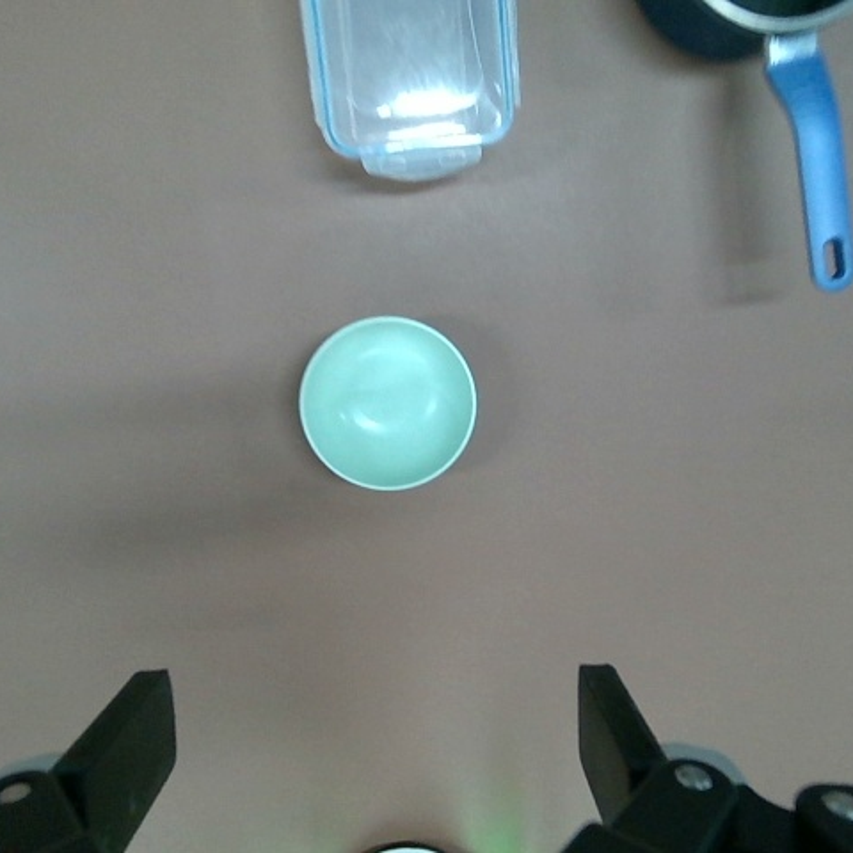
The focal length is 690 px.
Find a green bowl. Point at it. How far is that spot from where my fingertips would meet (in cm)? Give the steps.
Where the fingertips would meet: pixel (376, 679), depth: about 16.4 cm
Green bowl: pixel (388, 391), depth: about 55.5 cm
Forward = object depth - fingertip depth = 55.5 - 16.4 = 39.1 cm
Right of the fingertips: about -1.6 cm
Down from the fingertips: about -9.0 cm
Distance = sqrt(forward^2 + right^2 + down^2) = sqrt(39.1^2 + (-1.6)^2 + (-9.0)^2) = 40.2 cm
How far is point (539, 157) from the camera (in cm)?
52.9
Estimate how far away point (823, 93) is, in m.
0.46
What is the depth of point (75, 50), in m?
0.50
